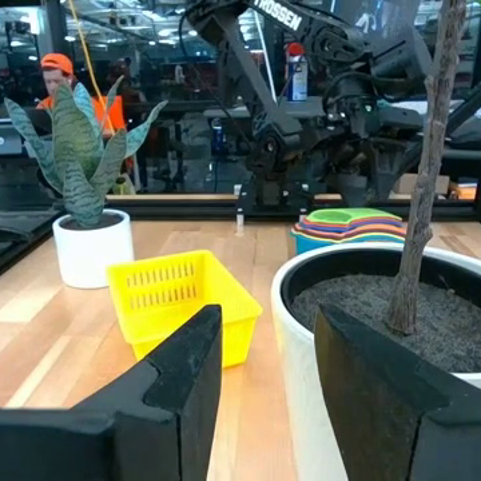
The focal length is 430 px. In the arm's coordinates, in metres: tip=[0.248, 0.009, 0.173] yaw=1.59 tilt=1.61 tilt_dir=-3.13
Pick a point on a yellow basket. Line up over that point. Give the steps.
Yellow basket: at (165, 286)
Where the gripper would land: below the image
Offset right in the image ~ -0.079 m
Offset up in the image ~ 0.341 m
Image right, in the arm's axes = (cos(yaw), sin(yaw)) = (cos(1.59), sin(1.59)) = (-0.019, 1.000)
Image up, in the arm's axes = (-sin(yaw), cos(yaw)) = (-1.000, -0.019)
Move = offset right * image right + offset up * image up = -0.079 * (-0.019, 1.000) + 0.341 * (-1.000, -0.019) = (-0.339, -0.085) m
Target = tip + move = (0.248, 0.009) + (-0.339, -0.085) = (-0.091, -0.076) m
Distance to move = sqrt((-0.339)**2 + (-0.085)**2) = 0.349 m
Lined up before the move (within 0.02 m)? 0.349 >= 0.02, so no
